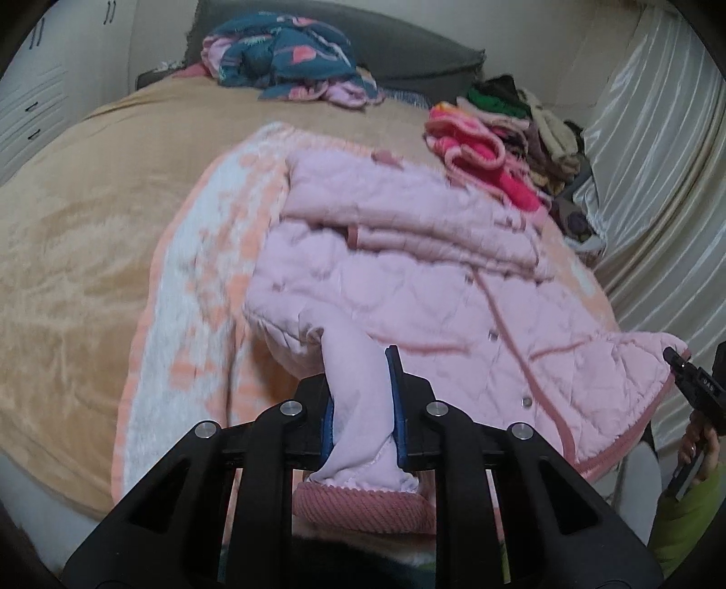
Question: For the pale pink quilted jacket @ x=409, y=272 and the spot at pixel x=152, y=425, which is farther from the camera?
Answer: The pale pink quilted jacket @ x=409, y=272.

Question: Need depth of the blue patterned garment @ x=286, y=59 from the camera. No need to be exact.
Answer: 820 mm.

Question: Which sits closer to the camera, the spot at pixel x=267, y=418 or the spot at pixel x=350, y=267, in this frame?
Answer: The spot at pixel x=267, y=418.

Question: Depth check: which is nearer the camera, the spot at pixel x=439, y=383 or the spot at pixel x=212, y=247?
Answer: The spot at pixel x=439, y=383.

